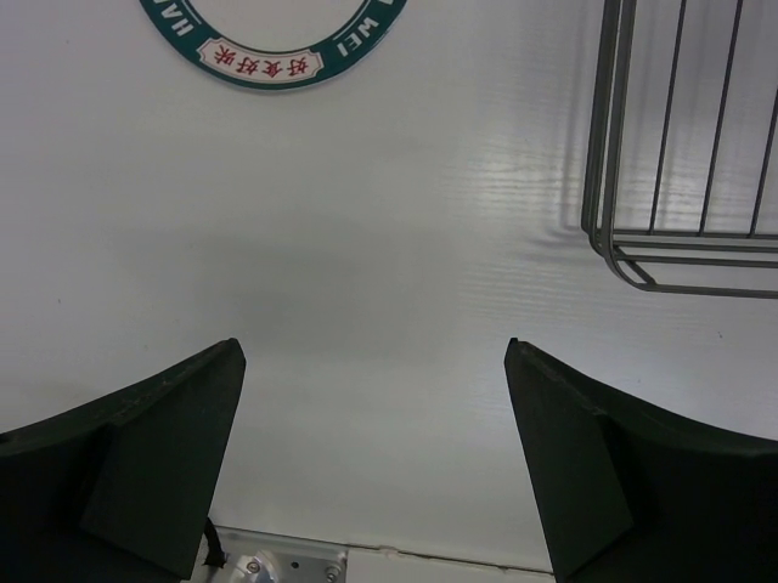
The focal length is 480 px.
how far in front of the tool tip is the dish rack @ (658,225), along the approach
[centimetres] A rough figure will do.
15 centimetres.
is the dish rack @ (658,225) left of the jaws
No.
